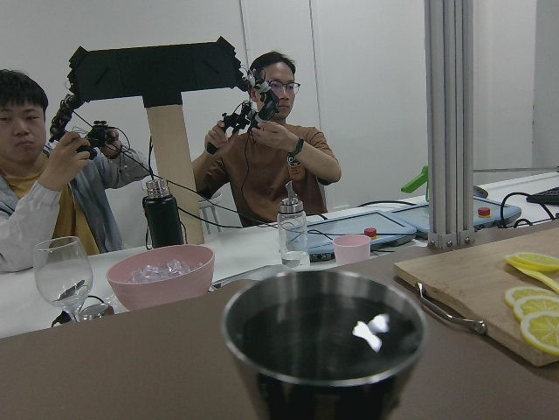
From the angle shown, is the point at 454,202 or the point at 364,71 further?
the point at 364,71

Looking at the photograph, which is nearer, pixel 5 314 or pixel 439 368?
pixel 439 368

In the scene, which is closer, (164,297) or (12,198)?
(164,297)

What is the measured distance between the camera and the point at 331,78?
8.324 feet

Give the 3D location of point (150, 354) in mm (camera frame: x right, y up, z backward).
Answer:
(-141, -155, -442)

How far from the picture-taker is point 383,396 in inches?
8.02

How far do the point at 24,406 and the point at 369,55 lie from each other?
2.629 metres

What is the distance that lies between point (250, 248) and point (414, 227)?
0.425 metres

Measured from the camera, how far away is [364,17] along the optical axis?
2.527 metres

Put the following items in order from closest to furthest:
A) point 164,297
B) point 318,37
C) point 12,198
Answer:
point 164,297
point 12,198
point 318,37

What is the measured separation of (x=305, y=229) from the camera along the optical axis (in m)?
0.833

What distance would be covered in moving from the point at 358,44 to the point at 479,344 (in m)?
2.474

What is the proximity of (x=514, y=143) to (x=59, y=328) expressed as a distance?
2534 millimetres

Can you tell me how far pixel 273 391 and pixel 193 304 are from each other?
37.7cm

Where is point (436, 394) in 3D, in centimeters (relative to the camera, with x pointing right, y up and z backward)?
(13.0, -15.1, -33.7)

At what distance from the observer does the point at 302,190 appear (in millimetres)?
1573

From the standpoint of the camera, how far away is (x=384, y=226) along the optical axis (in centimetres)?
104.2

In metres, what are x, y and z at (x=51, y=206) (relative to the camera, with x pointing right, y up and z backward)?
(-0.615, 0.017, -1.094)

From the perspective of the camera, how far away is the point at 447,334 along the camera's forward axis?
1.368ft

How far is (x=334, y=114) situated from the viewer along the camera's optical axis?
2590 millimetres

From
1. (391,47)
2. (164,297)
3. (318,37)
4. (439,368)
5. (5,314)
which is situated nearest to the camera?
(439,368)

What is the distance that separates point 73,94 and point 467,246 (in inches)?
38.42

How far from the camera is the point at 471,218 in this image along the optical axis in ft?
2.093
